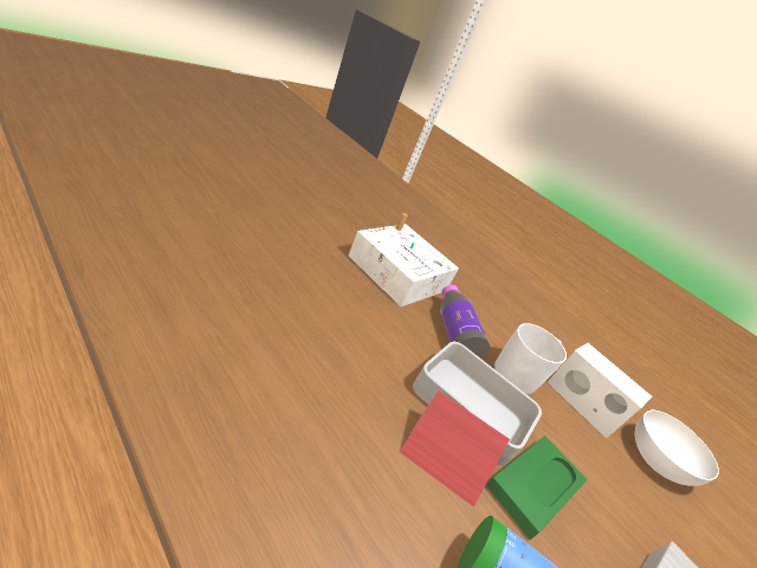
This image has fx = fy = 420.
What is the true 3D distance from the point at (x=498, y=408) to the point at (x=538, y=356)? ~9.3 cm.
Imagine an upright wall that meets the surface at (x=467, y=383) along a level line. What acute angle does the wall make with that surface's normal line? ~1°.
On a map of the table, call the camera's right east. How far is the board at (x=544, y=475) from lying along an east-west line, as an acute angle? ~38°.
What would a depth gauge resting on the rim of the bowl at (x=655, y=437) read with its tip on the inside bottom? ~3.7 cm.
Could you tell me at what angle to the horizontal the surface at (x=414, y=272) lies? ~1°.
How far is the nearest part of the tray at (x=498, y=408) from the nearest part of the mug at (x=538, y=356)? ~3.9 cm.
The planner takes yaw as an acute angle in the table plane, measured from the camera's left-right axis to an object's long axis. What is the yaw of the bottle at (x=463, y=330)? ~83°.
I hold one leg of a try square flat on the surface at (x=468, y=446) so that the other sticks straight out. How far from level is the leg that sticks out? ~54°.
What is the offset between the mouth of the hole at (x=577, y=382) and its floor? ~2.9 cm.
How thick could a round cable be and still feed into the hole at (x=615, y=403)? ~3.1 cm.
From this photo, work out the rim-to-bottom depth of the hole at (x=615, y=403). ~3.4 cm.
